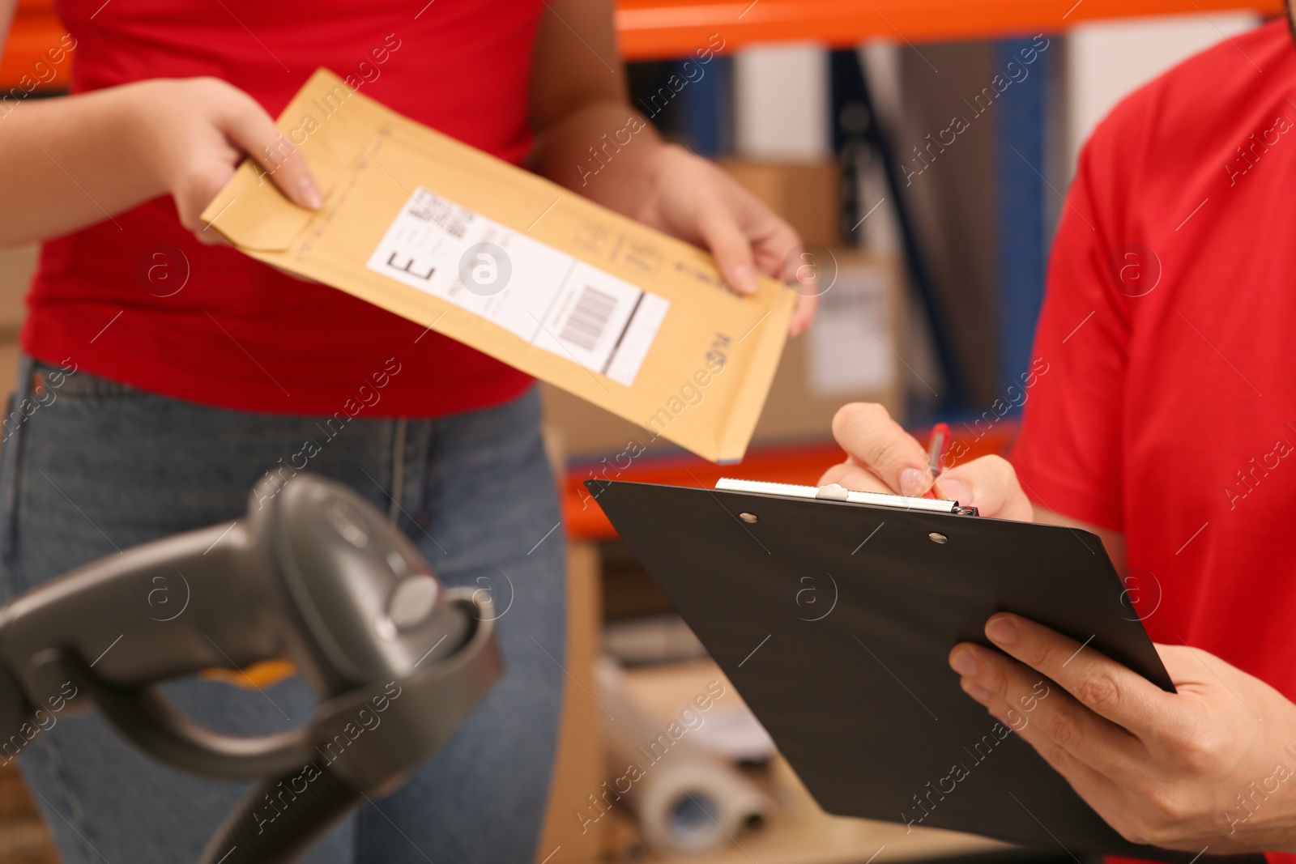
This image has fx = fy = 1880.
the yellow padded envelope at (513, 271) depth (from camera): 90.6 centimetres
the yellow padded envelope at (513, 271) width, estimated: 12.5 centimetres
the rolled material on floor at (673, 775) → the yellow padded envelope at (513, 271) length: 82.5 centimetres
